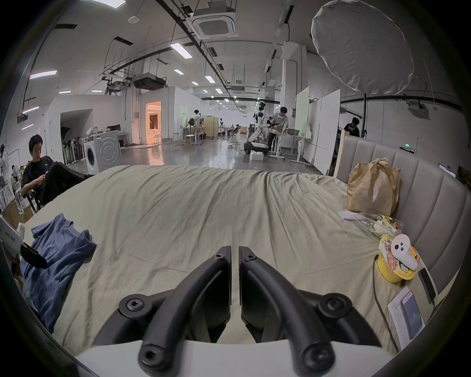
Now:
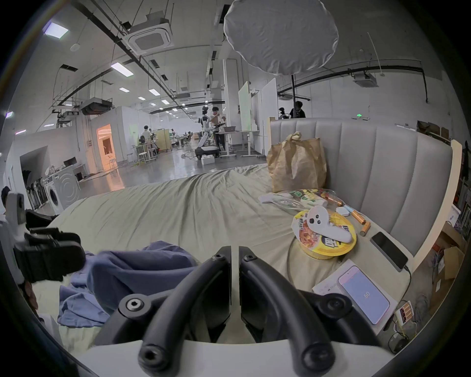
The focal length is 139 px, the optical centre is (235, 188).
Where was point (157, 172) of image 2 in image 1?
[199, 156]
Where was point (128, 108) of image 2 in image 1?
[181, 89]
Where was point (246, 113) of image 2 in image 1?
[302, 118]
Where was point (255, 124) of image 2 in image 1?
[310, 131]
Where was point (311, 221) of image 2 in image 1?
[396, 247]
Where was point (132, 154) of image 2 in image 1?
[178, 134]
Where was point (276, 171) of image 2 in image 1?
[357, 190]
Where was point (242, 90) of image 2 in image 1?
[301, 94]
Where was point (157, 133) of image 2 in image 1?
[205, 119]
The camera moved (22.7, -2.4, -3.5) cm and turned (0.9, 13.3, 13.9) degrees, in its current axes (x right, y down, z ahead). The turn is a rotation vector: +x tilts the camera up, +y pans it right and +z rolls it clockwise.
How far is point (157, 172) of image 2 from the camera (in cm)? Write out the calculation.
Match in image 1: (199, 156)
Lens distortion: too large to triangulate
Depth by eye ≈ 337.4 cm
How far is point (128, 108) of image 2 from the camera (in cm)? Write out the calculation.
Match in image 1: (181, 89)
Lens distortion: too large to triangulate
Depth by eye ≈ 471.4 cm
